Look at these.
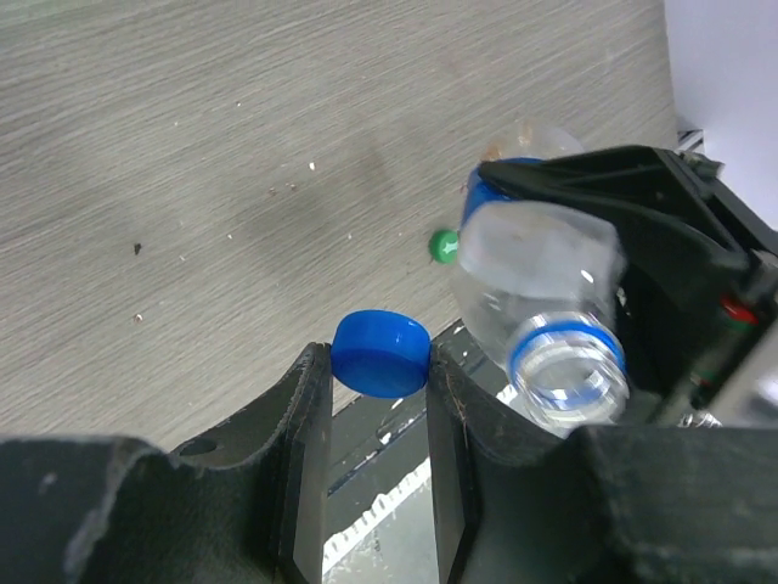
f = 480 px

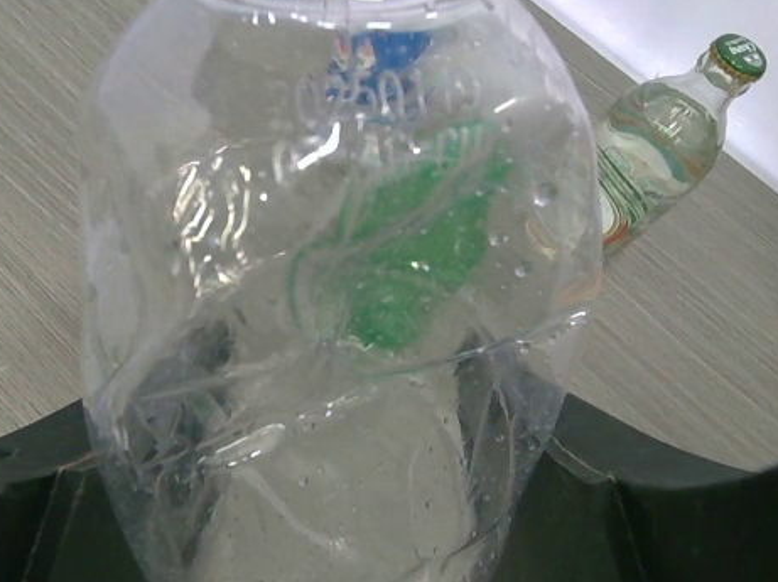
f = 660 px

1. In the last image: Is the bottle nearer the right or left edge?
right
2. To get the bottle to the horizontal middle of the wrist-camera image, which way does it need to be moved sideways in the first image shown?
left
